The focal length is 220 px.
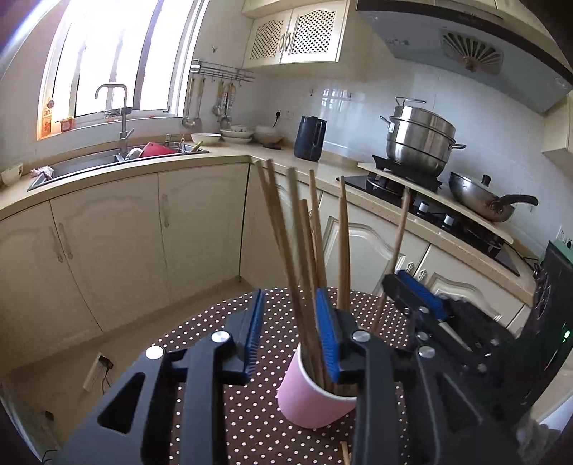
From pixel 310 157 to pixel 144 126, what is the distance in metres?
0.968

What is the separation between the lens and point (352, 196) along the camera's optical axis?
68.7cm

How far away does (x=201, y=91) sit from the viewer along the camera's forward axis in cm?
107.8

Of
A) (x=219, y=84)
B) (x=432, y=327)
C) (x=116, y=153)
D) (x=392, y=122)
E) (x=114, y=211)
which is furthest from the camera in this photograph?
(x=219, y=84)

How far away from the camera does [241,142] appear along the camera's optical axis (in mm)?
1278

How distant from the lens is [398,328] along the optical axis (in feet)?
1.080

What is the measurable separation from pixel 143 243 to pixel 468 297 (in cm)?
117.3

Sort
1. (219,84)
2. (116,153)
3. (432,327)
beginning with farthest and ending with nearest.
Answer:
(219,84) → (116,153) → (432,327)

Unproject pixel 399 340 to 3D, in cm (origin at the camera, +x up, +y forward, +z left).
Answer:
(-17.0, 30.5, -18.8)

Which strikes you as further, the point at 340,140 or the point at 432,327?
the point at 340,140

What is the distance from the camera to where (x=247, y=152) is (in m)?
1.005

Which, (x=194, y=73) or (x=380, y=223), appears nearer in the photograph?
(x=380, y=223)

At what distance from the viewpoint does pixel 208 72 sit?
1024 mm

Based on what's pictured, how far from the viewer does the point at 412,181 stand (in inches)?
27.30

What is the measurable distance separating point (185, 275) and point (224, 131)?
2.937 ft

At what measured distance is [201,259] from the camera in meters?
1.022

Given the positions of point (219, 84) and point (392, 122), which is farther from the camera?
point (219, 84)

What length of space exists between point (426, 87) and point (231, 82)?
1.210m

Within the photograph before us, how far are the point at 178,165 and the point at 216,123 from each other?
75.8 centimetres

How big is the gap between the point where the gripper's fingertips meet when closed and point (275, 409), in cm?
17.2

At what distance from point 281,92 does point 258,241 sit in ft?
3.805

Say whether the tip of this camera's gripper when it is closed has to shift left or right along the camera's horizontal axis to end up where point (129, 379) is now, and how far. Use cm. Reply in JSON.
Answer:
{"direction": "left", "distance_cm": 5.3}

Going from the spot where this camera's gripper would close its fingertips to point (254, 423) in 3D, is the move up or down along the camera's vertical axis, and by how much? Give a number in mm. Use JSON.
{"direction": "down", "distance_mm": 166}

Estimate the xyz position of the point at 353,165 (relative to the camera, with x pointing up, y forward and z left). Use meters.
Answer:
(0.443, 1.221, -0.395)

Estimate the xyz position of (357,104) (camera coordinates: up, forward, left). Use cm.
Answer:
(80.5, 108.8, -41.9)

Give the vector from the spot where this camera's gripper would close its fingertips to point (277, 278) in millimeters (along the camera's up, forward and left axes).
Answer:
(-162, 953, 53)

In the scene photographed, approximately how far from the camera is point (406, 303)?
138 mm
